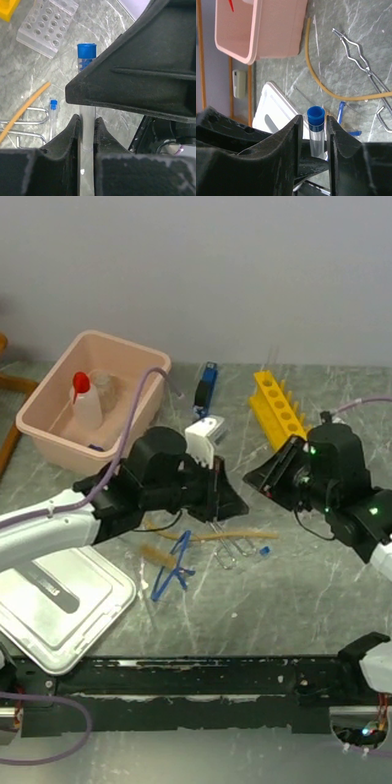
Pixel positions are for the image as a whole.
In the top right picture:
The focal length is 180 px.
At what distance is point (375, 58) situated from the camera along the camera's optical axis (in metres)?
0.311

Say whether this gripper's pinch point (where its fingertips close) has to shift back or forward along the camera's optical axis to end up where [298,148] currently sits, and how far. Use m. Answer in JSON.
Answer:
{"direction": "back", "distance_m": 0.025}

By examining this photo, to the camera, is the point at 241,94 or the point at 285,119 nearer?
the point at 285,119

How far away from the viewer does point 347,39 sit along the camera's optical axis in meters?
0.350

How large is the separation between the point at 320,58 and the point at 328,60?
0.026 meters

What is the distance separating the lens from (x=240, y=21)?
52.3cm

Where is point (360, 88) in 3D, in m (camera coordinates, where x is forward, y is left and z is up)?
(0.342, -0.133, 0.020)

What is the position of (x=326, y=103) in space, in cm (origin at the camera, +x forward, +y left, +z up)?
(41.4, -7.8, -1.4)

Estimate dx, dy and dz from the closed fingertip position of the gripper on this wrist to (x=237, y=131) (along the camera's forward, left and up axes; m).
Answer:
(0.023, 0.069, -0.013)

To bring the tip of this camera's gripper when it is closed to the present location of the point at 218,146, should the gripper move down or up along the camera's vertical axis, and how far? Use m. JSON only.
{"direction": "down", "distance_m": 0.023}

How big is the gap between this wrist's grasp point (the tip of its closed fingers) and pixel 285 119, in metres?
0.379

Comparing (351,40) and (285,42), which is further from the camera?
(285,42)

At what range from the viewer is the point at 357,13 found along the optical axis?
33.1 centimetres

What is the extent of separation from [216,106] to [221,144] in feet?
2.198

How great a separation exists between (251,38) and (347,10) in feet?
0.656

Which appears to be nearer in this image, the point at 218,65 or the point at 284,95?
the point at 284,95

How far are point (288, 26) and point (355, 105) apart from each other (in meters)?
0.235

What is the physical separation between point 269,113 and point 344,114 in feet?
0.929

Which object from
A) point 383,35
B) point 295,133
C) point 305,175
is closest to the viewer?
point 295,133

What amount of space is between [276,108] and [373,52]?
334mm

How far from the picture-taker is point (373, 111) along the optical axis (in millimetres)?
323

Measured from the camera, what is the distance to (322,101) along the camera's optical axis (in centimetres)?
42.5

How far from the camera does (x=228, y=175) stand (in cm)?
4.2

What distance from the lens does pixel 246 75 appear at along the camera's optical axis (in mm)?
681

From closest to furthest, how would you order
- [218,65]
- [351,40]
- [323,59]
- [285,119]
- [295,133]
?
1. [295,133]
2. [351,40]
3. [323,59]
4. [285,119]
5. [218,65]

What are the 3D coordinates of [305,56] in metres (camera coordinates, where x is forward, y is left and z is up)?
(0.453, -0.031, 0.106)

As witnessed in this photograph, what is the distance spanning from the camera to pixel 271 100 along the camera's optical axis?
1.884ft
